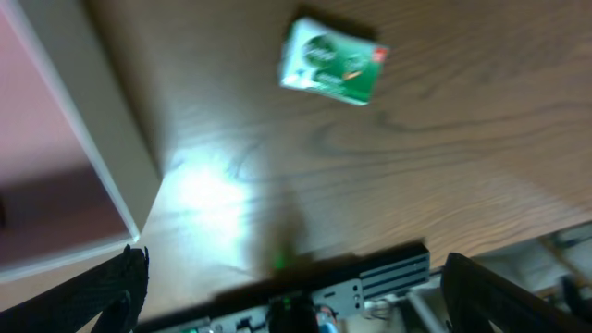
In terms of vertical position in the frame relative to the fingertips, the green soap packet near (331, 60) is further up.
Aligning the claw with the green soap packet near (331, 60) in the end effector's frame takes 3 cm right and 5 cm up.
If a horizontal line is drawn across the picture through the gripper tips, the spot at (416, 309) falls below it.
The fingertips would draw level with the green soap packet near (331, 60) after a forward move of 20 cm.
